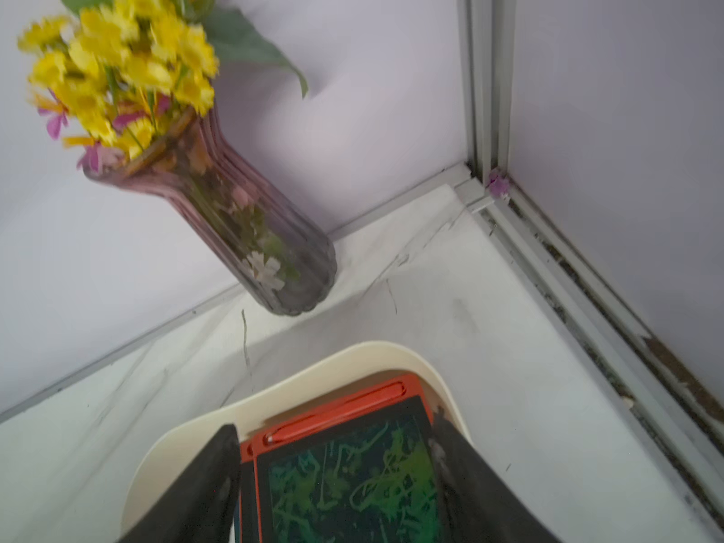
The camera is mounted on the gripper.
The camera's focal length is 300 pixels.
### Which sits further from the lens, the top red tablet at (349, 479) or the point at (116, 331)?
point at (116, 331)

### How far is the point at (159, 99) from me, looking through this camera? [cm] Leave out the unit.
14.7

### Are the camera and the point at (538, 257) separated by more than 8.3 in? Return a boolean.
True

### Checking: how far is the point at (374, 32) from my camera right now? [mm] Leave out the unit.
242

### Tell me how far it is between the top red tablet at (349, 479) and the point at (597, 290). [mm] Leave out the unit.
267

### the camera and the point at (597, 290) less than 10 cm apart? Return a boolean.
False

